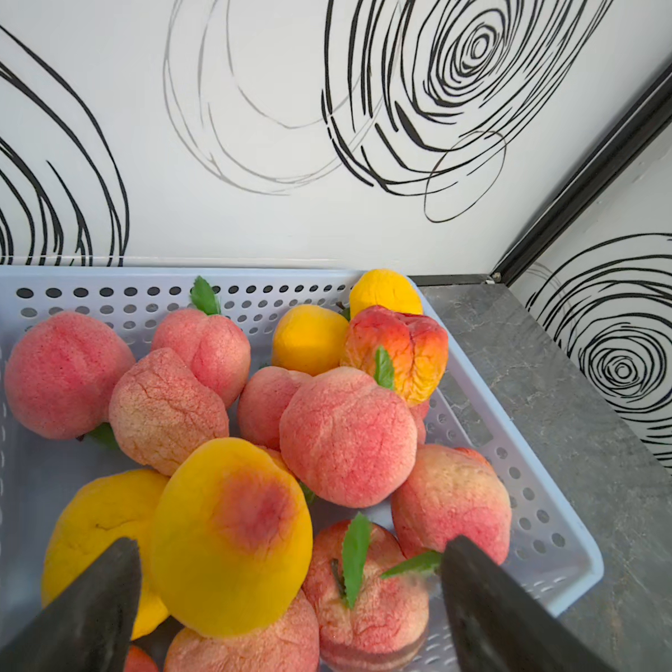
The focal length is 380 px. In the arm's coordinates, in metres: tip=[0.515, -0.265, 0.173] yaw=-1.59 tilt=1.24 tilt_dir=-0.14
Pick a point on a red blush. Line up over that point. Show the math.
Red blush: pixel (261, 510)
Going straight down, the gripper lands at: (233, 601)
Gap right in the picture ≈ 0.005 m
Gap up in the picture ≈ 0.026 m
Picture right, in the arm's axes = (cos(yaw), sin(yaw)) = (cos(-1.59), sin(-1.59)) = (-0.019, -1.000)
Picture up, in the arm's axes = (-sin(yaw), cos(yaw)) = (1.000, -0.019)
Move = gap right * picture right + gap up * picture up = 0.005 * (-0.019, -1.000) + 0.026 * (1.000, -0.019) = (0.026, -0.005) m
New position = tip + move = (0.515, -0.265) + (0.026, -0.005) = (0.541, -0.270) m
Length of the move = sqrt(0.026^2 + (-0.005)^2) = 0.026 m
Lined up to begin with (within 0.02 m)? 0.026 >= 0.02, so no
